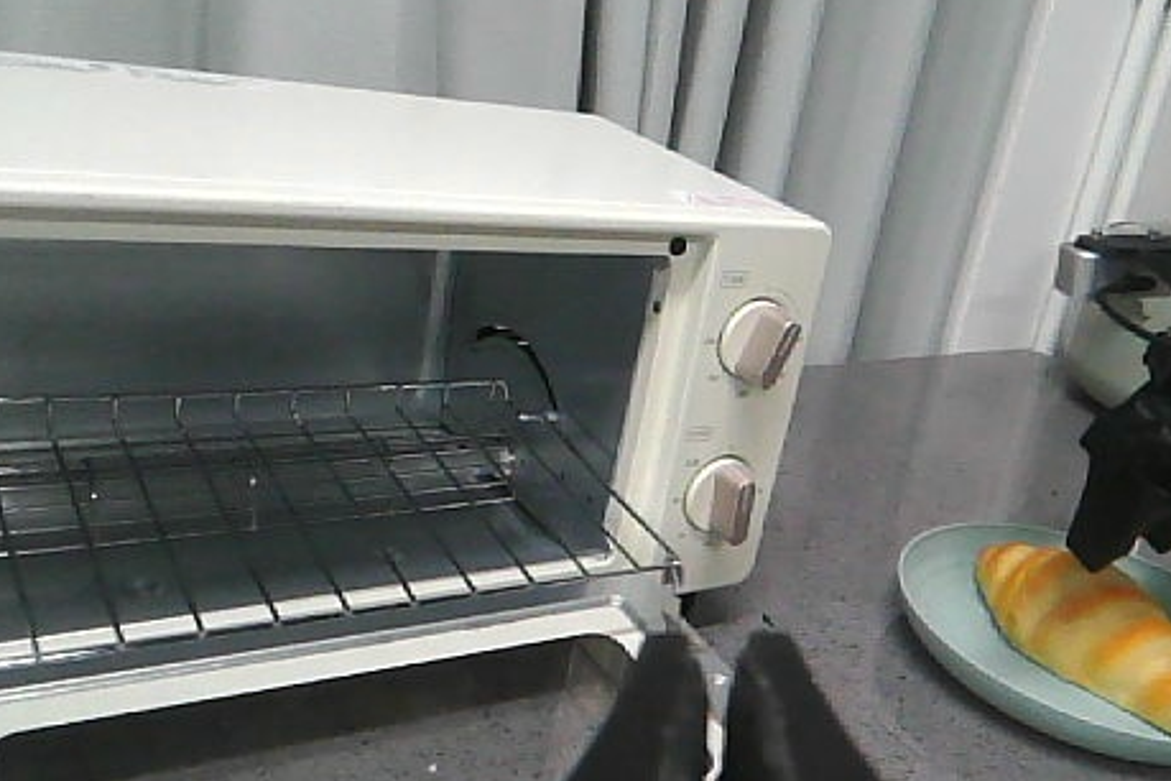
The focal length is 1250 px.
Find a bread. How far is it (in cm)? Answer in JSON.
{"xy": [1088, 624], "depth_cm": 61.4}
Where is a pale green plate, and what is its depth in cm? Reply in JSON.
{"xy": [952, 621], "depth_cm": 64.1}
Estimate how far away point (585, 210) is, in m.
0.466
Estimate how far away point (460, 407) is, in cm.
66.2
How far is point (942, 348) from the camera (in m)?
1.140
